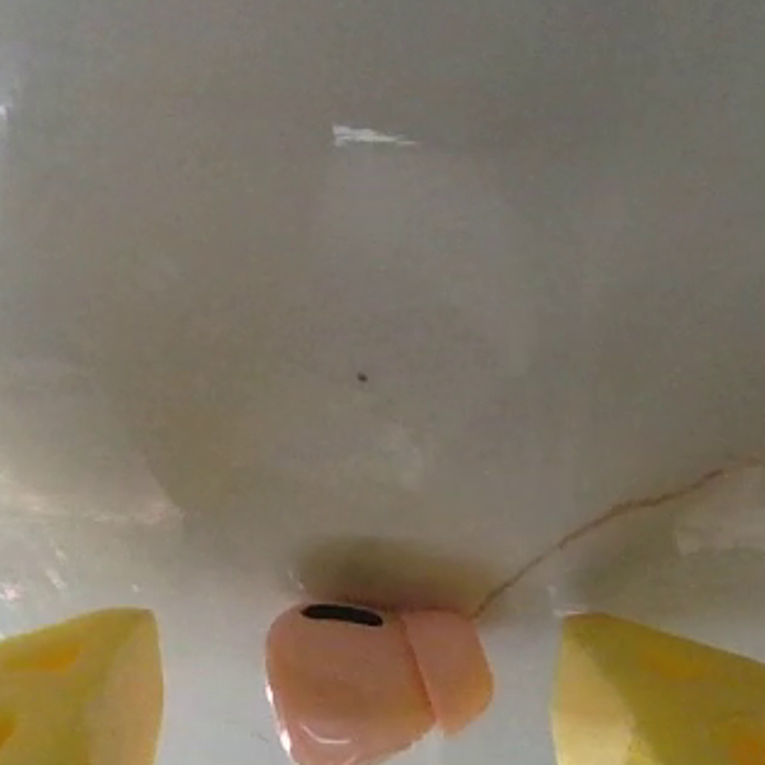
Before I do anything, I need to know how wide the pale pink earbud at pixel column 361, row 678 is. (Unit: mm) About 14 mm.
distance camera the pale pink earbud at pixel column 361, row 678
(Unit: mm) About 89 mm.
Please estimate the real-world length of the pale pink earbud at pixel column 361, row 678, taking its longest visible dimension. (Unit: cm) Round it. About 2 cm.
